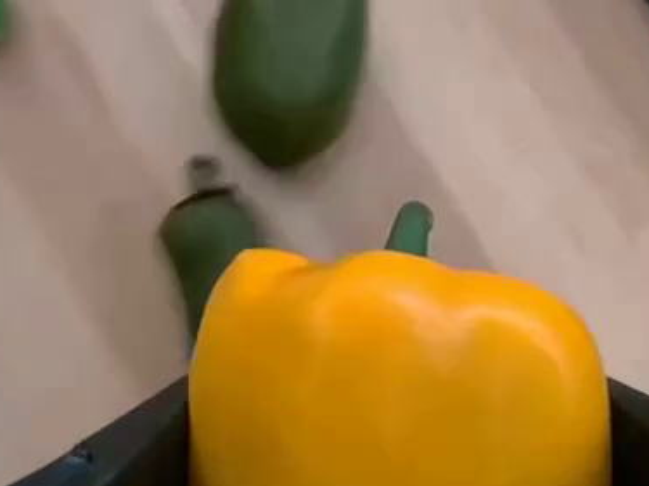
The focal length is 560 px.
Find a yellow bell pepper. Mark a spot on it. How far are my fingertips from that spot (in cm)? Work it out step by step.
Where the fingertips would meet: at (388, 406), depth ≈ 10.9 cm
Yellow bell pepper: at (398, 431), depth ≈ 7.3 cm
Forward = object depth − fingertip depth = 7.3 − 10.9 = -3.6 cm
Right of the fingertips ≈ -0.2 cm
Down from the fingertips ≈ -0.3 cm
Total distance = √(forward² + right² + down²) = √((-3.6)² + (-0.2)² + (-0.3)²) = 3.6 cm
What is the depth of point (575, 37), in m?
0.213
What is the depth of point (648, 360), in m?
0.217
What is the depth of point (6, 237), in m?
0.225
